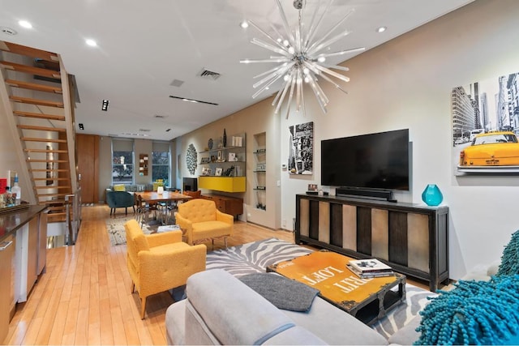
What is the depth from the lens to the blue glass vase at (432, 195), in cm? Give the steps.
Edges: (432, 183), (432, 206)
True size across the line of sight ≈ 27.1 cm
Apparent size = 206 - 183 = 23 px
Focal length ≈ 240 px
Depth = focal length * true size / apparent size = 240 * 27.1 / 23 = 282.8 cm
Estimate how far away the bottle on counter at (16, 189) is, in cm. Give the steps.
Edges: (15, 174), (17, 205)
True size across the line of sight ≈ 37.1 cm
Apparent size = sqrt((17 - 15)^2 + (205 - 174)^2) = 31 px
Depth = focal length * true size / apparent size = 240 * 37.1 / 31 = 287.2 cm
